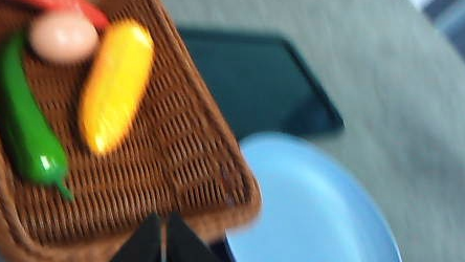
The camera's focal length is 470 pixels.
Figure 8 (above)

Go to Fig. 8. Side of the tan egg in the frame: left.
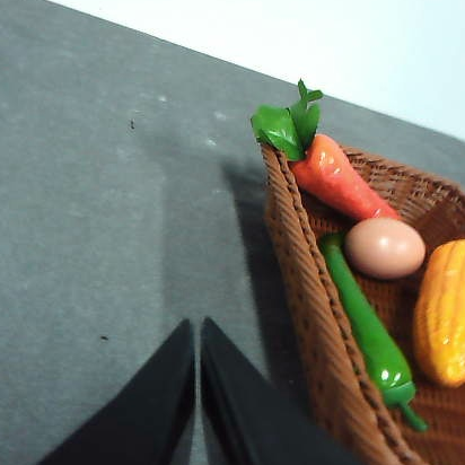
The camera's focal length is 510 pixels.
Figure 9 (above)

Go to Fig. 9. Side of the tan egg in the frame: right.
